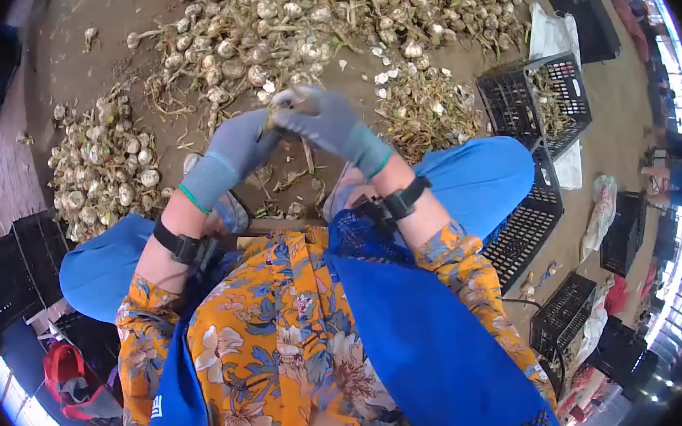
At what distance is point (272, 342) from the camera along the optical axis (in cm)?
17.9

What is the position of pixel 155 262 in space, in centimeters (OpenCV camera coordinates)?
(-22.3, 6.1, 24.2)

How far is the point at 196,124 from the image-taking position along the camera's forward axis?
58.4cm

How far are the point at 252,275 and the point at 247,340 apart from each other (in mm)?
76

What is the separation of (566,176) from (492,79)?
0.609m

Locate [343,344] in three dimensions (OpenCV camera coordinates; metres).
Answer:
(0.002, 0.101, 0.176)

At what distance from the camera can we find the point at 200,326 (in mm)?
174

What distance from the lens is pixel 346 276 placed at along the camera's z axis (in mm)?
191

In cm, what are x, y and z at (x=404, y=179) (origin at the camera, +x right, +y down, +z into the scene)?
(8.1, -4.3, 31.5)

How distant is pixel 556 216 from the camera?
61.3 cm

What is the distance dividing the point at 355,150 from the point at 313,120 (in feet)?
0.209

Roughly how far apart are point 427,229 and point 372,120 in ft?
1.442

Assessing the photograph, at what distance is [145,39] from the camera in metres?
0.464

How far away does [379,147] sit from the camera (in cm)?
30.7

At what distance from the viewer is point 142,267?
238mm

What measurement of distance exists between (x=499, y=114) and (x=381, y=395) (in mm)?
863

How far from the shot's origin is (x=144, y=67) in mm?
497
